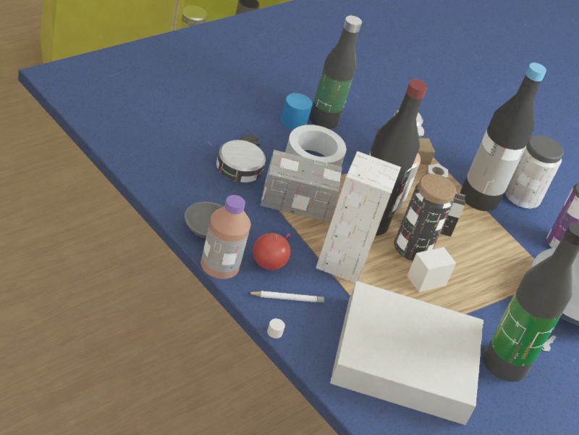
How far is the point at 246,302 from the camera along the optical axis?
1.701 metres

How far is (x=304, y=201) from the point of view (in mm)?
1854

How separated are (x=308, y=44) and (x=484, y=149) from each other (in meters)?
0.537

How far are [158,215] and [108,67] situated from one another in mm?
419

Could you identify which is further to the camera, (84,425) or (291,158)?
(84,425)

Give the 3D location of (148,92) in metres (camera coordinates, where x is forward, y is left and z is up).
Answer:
(2.047, 0.271, 0.239)

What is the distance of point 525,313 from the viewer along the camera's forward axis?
160.8 centimetres

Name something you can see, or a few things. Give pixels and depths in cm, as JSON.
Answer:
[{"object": "plug", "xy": [250, 139], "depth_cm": 199.6}]

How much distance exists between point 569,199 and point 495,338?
0.355 meters

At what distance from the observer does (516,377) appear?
5.559 ft

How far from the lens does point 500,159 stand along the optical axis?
6.292 feet

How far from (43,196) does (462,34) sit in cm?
134.5

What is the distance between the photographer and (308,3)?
2.416 metres

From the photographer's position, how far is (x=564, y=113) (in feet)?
7.591

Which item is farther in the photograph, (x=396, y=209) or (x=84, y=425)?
(x=84, y=425)

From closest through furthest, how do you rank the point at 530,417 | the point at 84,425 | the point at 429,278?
the point at 530,417
the point at 429,278
the point at 84,425

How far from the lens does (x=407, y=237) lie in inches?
71.77

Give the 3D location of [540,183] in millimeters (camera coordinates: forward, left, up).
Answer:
(1990, -466, 63)
